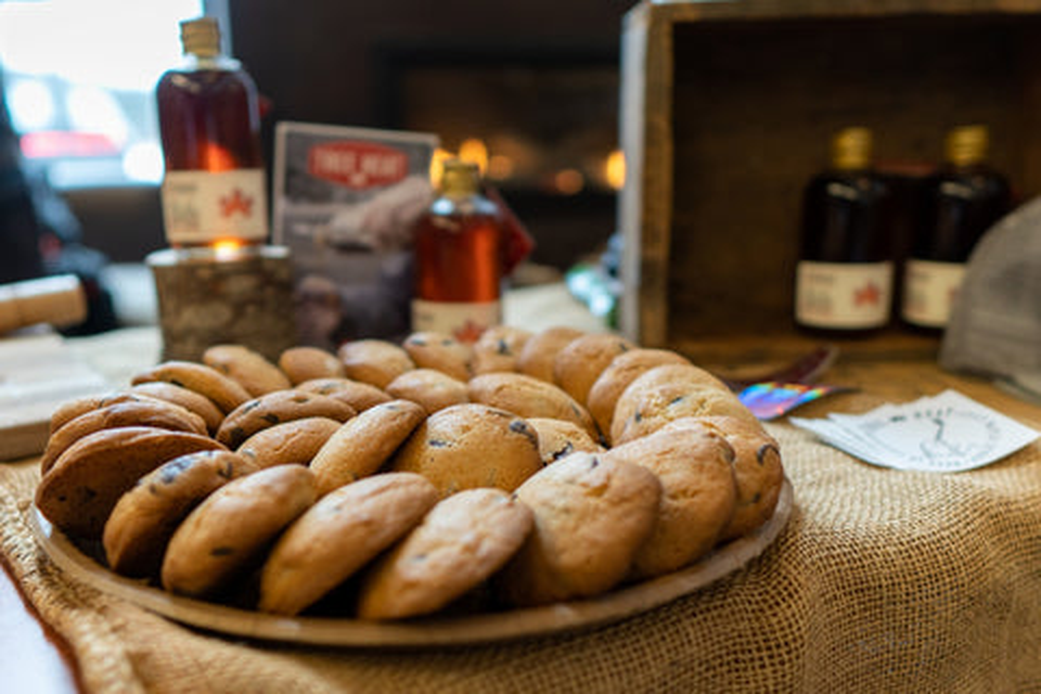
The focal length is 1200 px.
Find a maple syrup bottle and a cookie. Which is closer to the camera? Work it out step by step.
Maple syrup bottle: at (211, 146), depth ≈ 77.7 cm
Cookie: at (107, 473), depth ≈ 51.3 cm
Depths: 51.3 < 77.7
Answer: cookie
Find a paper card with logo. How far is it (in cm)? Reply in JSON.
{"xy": [350, 226], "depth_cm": 88.0}
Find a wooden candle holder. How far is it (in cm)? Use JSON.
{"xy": [224, 300], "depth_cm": 79.7}
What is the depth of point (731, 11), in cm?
81.0
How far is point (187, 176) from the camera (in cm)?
77.1
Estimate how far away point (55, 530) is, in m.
0.52
